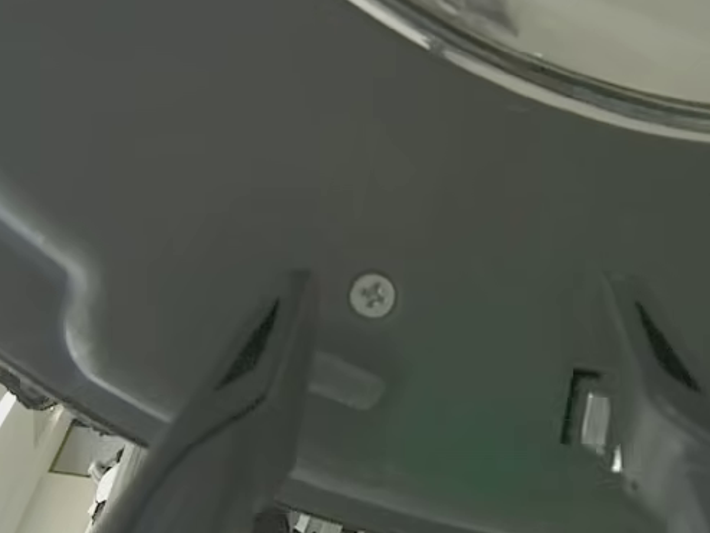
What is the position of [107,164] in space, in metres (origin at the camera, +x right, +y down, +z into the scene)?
(-0.042, -0.017, 0.124)

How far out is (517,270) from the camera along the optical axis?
12.5 centimetres

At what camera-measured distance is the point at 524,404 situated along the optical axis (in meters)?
0.122

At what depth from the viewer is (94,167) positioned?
0.407 ft

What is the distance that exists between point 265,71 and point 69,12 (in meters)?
0.034

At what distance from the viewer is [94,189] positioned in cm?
12.4

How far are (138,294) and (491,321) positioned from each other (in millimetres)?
60

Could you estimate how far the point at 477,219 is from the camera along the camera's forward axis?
12.6cm

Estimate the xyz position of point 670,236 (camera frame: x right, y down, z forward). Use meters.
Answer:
(0.061, -0.006, 0.130)

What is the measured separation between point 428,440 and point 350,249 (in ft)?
0.117

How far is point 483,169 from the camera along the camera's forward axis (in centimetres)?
13.0

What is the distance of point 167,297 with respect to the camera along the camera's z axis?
4.82 inches

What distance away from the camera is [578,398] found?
0.402ft

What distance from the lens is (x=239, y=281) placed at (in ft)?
0.406

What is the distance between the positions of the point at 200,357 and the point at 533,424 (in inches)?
2.28

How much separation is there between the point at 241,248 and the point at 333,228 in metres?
0.016

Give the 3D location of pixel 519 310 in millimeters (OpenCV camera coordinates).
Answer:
(29, 8, 124)
